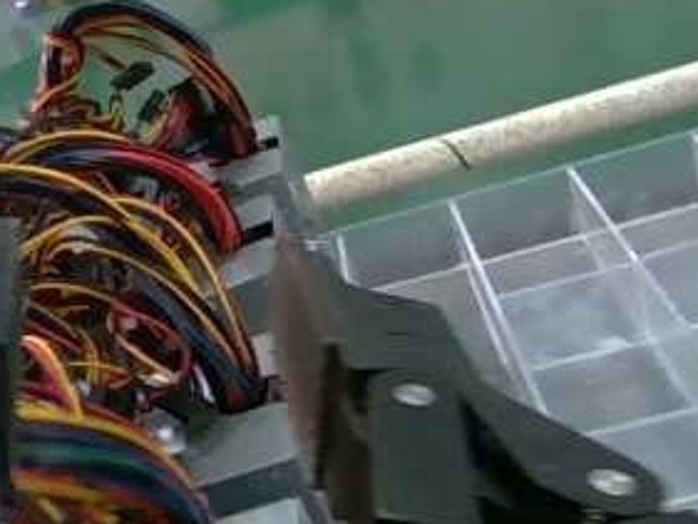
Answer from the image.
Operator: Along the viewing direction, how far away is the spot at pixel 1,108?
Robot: 191.9 inches
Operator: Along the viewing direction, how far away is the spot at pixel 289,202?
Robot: 21.7 inches
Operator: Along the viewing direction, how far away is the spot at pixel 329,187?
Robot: 28.4 inches
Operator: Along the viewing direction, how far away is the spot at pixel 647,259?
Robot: 26.5 inches
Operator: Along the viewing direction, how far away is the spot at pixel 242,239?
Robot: 19.7 inches
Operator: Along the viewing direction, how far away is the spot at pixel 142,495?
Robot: 10.8 inches
